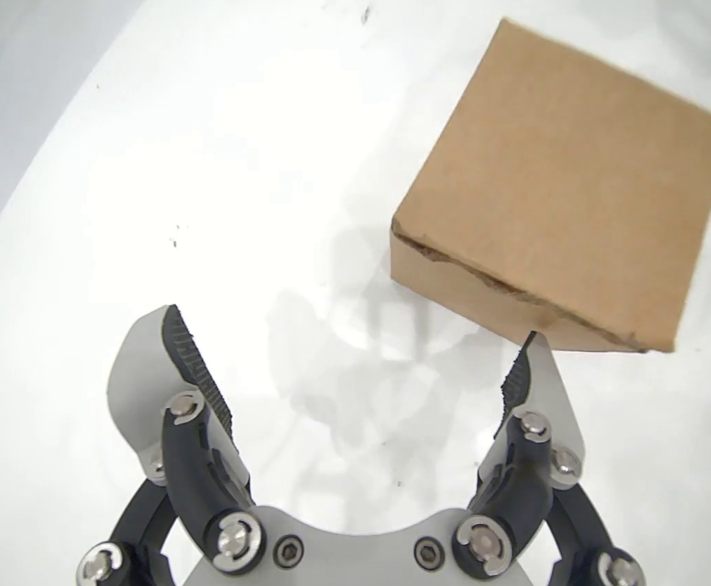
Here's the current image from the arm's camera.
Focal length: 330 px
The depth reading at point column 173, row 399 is 7.8 centimeters.
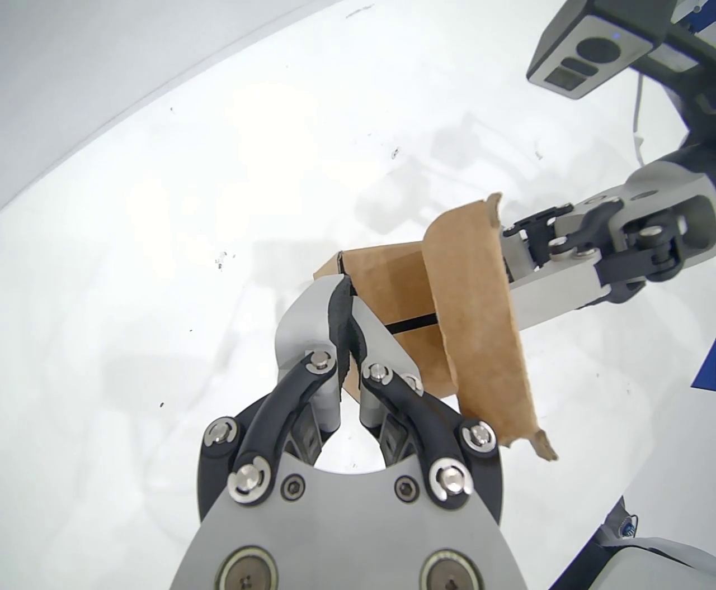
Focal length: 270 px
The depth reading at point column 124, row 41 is 19.6 centimeters.
